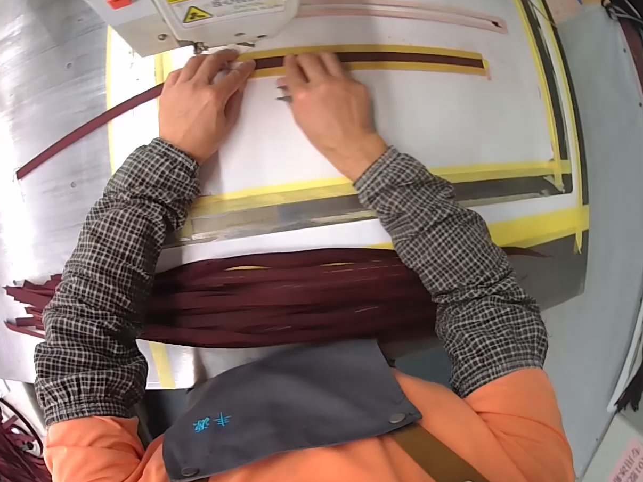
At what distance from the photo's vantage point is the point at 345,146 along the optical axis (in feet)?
1.159

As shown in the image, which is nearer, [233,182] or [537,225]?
[233,182]

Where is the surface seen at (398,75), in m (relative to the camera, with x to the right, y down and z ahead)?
(0.111, -0.224, 0.399)

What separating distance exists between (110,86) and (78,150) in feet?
0.328

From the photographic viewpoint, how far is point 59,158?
34.3 centimetres

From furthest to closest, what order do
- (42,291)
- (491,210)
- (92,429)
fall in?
(491,210)
(42,291)
(92,429)

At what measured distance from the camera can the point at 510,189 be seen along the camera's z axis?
466 mm

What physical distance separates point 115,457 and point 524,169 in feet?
2.127

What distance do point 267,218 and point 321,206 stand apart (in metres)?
0.072

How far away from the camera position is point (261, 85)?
373mm

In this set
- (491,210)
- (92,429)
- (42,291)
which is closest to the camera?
(92,429)

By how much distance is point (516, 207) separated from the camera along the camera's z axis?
46.3 centimetres

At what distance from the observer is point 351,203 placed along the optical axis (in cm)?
43.3

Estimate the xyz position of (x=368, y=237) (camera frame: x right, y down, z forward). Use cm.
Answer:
(6.1, -0.4, 42.3)

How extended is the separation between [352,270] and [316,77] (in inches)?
9.49

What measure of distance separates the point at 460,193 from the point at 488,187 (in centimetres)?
5.9

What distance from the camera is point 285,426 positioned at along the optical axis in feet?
0.819

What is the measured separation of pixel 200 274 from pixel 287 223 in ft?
0.428

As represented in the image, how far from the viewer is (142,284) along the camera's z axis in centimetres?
31.7

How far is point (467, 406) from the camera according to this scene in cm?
24.8

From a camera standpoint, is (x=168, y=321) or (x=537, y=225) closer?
(x=168, y=321)

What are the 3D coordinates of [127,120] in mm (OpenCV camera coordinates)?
(-251, -162, 353)
